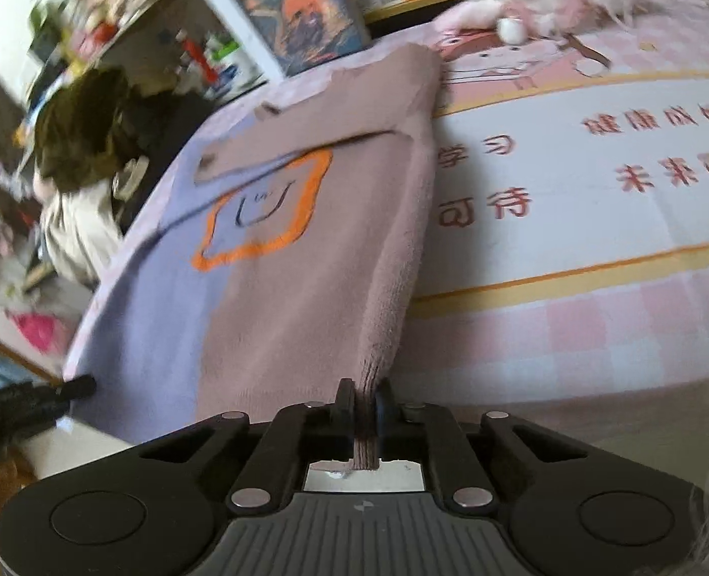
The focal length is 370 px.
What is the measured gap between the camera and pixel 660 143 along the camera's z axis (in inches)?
7.13

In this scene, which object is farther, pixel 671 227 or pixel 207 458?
pixel 671 227

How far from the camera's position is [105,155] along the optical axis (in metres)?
0.572

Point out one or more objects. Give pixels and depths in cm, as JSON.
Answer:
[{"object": "printed mat", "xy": [601, 174], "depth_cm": 19.3}]

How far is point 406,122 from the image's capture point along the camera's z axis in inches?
11.08

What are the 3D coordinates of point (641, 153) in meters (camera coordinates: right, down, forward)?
(0.190, -0.091, 0.185)

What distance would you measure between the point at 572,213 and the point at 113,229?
0.670 meters

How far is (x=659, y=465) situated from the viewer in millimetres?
105

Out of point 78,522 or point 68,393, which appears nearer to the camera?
point 78,522

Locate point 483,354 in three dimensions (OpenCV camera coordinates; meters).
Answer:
(0.061, 0.031, 0.170)

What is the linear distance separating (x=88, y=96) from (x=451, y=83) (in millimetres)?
677

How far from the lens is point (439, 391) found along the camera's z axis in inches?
6.63

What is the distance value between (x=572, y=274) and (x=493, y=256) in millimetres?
45

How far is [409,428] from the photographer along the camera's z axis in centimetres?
8.8

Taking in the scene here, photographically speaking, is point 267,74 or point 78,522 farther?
point 267,74

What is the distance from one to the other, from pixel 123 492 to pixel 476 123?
31.3 cm

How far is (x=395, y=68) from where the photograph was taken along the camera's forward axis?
33.5 cm

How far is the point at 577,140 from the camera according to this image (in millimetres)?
216
